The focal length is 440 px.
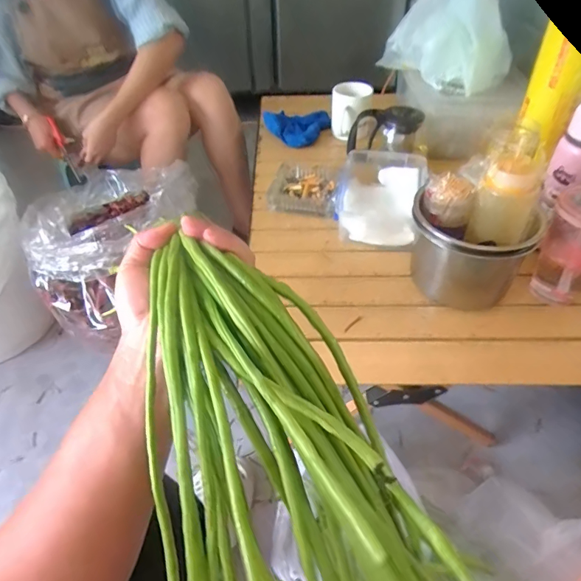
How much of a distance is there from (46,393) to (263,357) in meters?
0.931

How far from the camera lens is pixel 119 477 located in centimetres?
27.1

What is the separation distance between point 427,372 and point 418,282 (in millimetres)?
141

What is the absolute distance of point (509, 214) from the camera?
0.555 meters

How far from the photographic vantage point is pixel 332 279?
0.660 metres

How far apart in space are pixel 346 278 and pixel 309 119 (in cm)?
48.3

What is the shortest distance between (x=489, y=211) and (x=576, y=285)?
168 mm

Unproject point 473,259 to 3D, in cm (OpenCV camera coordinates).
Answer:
(23.2, -3.9, 55.6)

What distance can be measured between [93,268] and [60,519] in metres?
0.534

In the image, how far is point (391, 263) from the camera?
26.43 inches

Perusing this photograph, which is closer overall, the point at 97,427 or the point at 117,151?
the point at 97,427

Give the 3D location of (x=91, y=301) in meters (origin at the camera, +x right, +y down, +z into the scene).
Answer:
(-0.353, 0.018, 0.785)

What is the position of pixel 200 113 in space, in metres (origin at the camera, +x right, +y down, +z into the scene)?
(-0.198, -0.391, 0.953)

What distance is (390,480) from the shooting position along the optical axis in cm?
21.2

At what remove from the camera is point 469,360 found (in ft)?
1.837

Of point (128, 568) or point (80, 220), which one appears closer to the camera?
point (128, 568)

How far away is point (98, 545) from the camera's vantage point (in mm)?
268

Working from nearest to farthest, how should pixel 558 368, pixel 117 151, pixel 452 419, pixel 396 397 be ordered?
pixel 558 368, pixel 396 397, pixel 452 419, pixel 117 151

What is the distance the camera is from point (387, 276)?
0.656m

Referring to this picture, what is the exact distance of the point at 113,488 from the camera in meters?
0.270

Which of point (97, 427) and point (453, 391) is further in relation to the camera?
point (453, 391)

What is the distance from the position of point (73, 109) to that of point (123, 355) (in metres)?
0.941

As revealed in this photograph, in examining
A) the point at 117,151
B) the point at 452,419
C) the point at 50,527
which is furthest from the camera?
the point at 117,151
